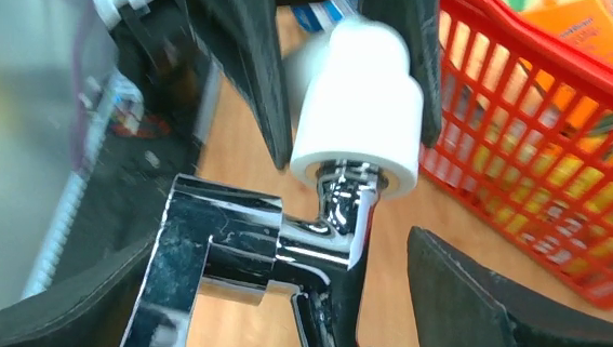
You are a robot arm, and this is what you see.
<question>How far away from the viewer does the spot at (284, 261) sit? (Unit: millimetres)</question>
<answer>113 millimetres.</answer>
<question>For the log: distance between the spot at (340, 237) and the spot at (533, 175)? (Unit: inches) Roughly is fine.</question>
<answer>12 inches.</answer>
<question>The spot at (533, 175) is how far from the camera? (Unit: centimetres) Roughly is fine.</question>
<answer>37 centimetres.</answer>
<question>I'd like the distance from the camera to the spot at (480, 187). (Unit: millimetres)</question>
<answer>435 millimetres.</answer>
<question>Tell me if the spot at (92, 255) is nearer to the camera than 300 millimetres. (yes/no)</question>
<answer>No.</answer>
